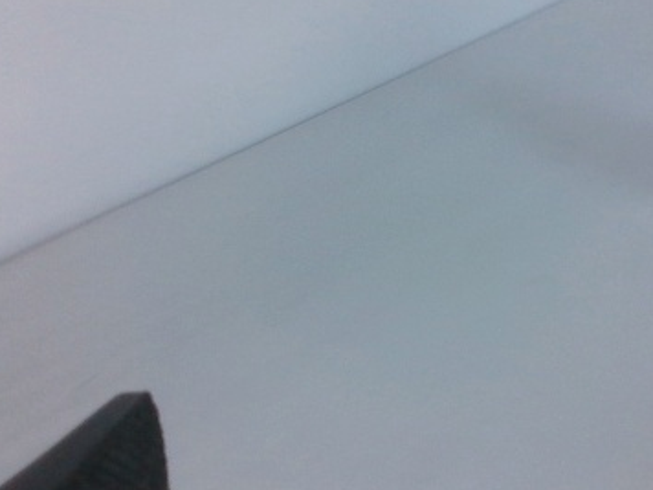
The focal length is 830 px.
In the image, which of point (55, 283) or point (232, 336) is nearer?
point (232, 336)

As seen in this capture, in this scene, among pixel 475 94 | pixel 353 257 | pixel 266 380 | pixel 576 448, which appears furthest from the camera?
pixel 475 94

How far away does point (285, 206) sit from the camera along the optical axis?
58.7cm

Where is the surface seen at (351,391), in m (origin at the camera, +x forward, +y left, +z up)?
(0.486, -0.015, -0.086)

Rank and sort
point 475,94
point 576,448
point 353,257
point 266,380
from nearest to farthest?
point 576,448
point 266,380
point 353,257
point 475,94

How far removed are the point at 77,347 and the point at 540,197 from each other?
0.315m

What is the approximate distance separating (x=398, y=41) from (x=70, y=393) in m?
0.333

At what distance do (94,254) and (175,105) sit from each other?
0.382 feet

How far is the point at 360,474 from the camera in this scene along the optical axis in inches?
17.86

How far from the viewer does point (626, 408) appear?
45.1 cm

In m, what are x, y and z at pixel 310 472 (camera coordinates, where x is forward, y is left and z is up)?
(0.459, 0.008, -0.124)

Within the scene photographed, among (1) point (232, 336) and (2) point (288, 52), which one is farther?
(2) point (288, 52)

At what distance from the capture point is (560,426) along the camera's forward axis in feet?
1.479

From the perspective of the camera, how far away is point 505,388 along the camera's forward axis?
0.472 meters

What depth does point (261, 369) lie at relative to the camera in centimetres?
50.6

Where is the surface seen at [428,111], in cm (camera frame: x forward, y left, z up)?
(62.7, -7.7, 10.2)

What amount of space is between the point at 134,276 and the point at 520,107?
0.994ft

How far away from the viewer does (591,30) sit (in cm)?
65.9

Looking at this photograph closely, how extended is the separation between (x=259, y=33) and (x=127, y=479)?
479 millimetres

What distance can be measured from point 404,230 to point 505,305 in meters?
0.090

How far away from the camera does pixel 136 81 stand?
0.536m

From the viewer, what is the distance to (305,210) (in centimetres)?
58.2

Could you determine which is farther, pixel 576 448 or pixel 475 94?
pixel 475 94
